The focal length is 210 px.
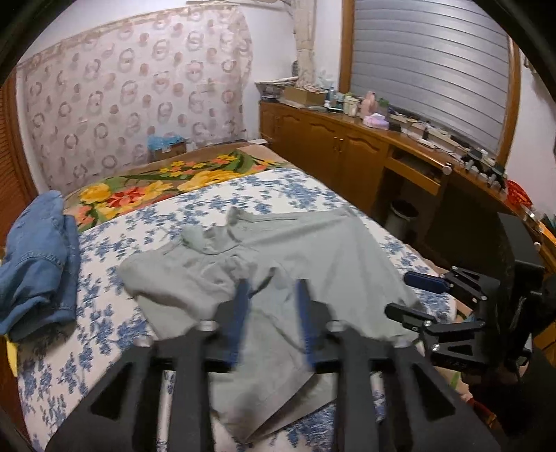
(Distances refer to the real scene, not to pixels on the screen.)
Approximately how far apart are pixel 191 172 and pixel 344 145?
3.346ft

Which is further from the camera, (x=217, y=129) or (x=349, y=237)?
(x=217, y=129)

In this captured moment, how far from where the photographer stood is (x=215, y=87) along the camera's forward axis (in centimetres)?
162.0

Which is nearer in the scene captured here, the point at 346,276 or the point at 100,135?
the point at 346,276

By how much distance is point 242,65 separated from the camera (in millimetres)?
1595

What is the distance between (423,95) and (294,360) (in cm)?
177.8

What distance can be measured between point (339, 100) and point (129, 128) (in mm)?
1854

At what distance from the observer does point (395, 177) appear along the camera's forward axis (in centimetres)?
124.3

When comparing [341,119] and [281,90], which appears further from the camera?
[281,90]

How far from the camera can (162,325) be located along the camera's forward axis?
0.196 metres

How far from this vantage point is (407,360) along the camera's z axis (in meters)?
0.055

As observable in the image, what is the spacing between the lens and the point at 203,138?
6.121 feet

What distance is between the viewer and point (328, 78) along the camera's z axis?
157.9cm

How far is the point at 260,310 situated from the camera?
21.9 cm

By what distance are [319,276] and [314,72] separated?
215.9 centimetres

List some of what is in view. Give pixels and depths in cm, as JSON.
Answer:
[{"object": "grey pants", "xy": [312, 264], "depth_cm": 27.6}]

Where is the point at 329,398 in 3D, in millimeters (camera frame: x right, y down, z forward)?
(52, 150, 150)

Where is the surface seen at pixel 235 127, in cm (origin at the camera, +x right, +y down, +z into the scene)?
(-38.1, -108.8, 196.8)
